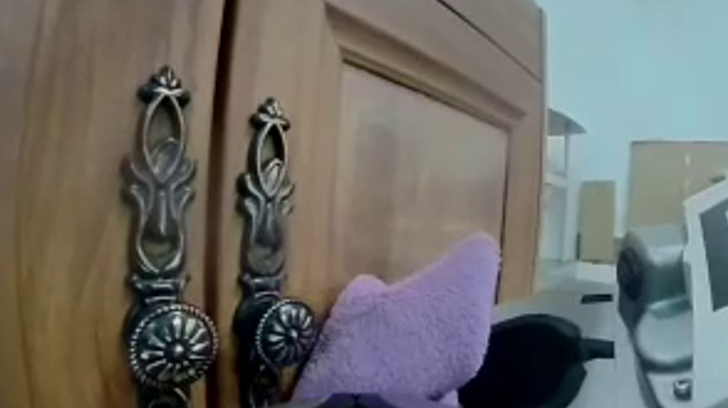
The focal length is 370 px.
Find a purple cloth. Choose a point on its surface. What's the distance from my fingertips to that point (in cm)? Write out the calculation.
Where the fingertips would meet: pixel (370, 385), depth ≈ 11.0 cm
Purple cloth: pixel (414, 335), depth ≈ 12.0 cm
Ahead = object depth - fingertip depth = 12.0 - 11.0 = 1.0 cm
Right of the fingertips ≈ 1.5 cm
Down from the fingertips ≈ -1.3 cm
Total distance = √(ahead² + right² + down²) = √(1.0² + 1.5² + (-1.3)²) = 2.2 cm
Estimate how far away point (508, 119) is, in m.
0.26
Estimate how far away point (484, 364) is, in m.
0.16
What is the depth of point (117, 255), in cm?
9.2
